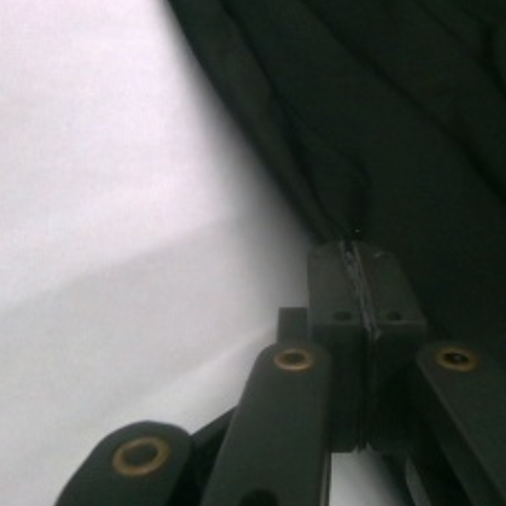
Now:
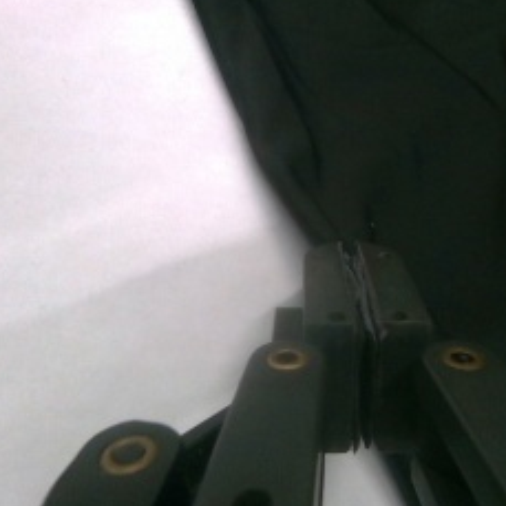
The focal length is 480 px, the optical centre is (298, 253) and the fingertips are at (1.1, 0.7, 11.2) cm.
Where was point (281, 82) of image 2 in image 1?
[270, 90]
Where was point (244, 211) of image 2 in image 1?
[229, 201]
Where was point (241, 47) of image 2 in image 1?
[226, 62]
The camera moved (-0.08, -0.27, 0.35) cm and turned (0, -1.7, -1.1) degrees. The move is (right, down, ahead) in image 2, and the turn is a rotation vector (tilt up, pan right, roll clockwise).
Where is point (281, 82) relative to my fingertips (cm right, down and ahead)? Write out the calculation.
Same point in image 1: (270, 90)
Lens distortion: small
Corrected for the turn = (270, 90) rotated by (0, 1.7, 1.1) degrees = (287, 90)
Parallax in y = 90 − 82 = 8 px, too small to triangulate
Estimated depth ≈ 12.7 cm
Right of the camera = (x − centre x) × depth ÷ focal length = (281 − 298) × 12.7 ÷ 480 = -0.4 cm
Down from the camera = (y − centre y) × depth ÷ focal length = (82 − 253) × 12.7 ÷ 480 = -4.5 cm
From the fingertips = (right, down, depth) − fingertips = (-0.4, -4.5, 12.7) − (1.1, 0.7, 11.2) = (-1.5, -5.2, 1.5) cm
Between the fingers? no
